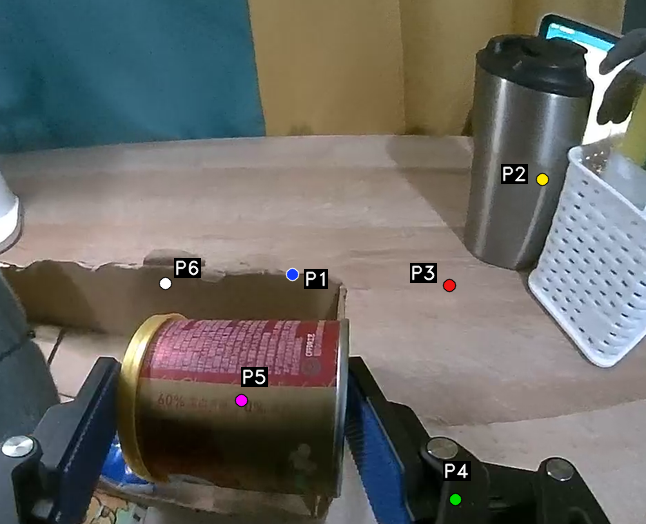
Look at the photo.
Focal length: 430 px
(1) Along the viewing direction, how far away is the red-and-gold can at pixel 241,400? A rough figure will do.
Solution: 100 millimeters.
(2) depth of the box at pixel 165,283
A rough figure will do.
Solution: 232 millimeters.
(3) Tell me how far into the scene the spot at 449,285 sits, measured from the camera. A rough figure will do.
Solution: 314 millimeters.
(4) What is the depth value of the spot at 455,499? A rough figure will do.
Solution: 64 millimeters.
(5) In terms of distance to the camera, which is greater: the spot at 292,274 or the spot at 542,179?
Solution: The spot at 542,179.
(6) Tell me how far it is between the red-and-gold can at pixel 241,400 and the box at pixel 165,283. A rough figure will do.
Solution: 152 millimeters.
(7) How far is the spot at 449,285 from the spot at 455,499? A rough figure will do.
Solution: 260 millimeters.
